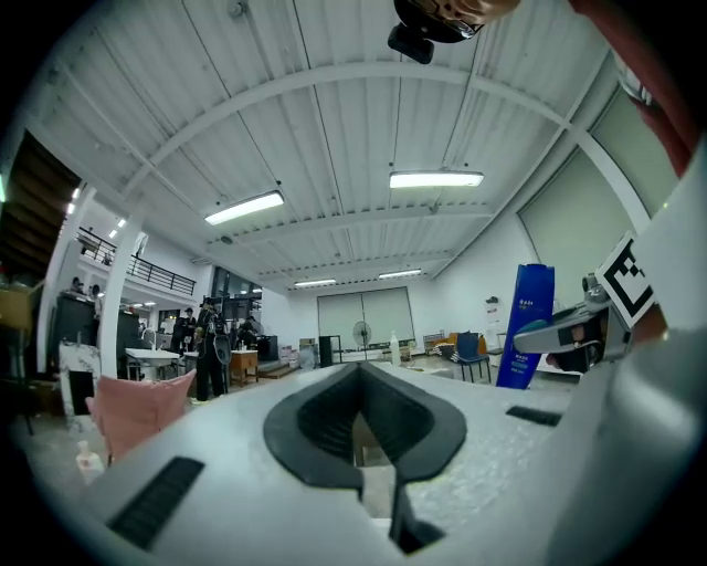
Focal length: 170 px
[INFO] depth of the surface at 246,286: 653 cm
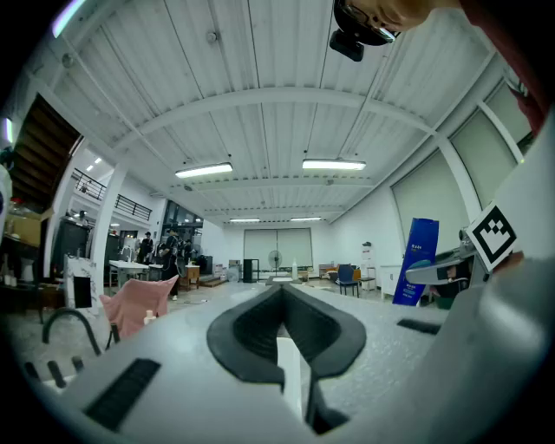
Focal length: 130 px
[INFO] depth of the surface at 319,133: 181 cm
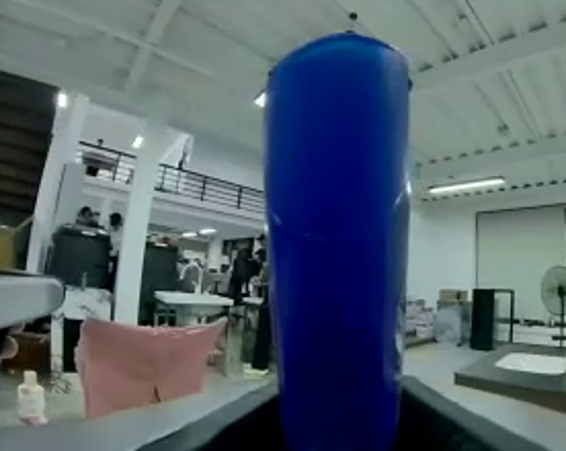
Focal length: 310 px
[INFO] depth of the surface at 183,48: 250 cm
